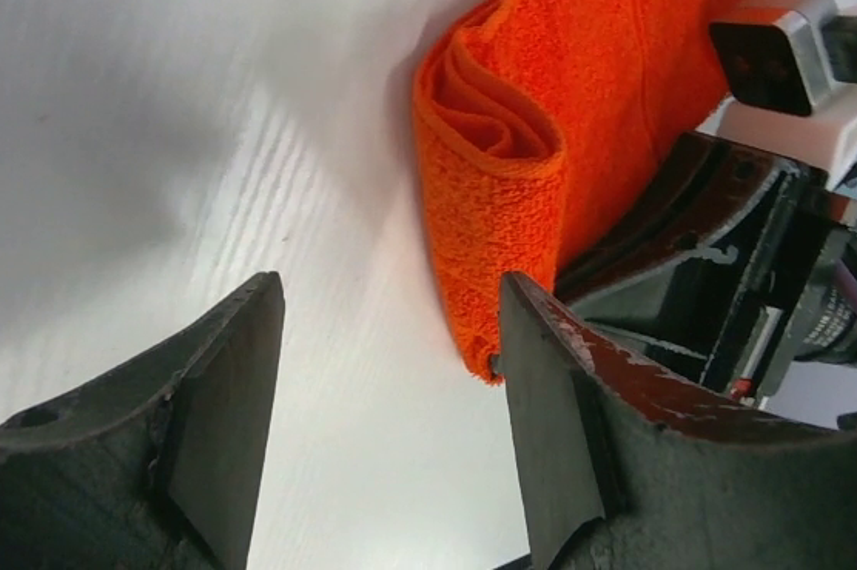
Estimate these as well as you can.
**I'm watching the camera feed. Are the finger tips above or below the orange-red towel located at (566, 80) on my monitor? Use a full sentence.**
The finger tips appear below the orange-red towel located at (566, 80) in the 2D image.

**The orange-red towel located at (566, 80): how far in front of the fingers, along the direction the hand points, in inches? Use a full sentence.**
The fingertips would draw even with the orange-red towel located at (566, 80) after a forward move of 3.6 in.

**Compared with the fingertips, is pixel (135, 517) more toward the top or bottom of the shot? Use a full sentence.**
Pixel (135, 517) is closer to the bottom edge than the fingertips.

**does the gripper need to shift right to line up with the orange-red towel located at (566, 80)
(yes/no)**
yes

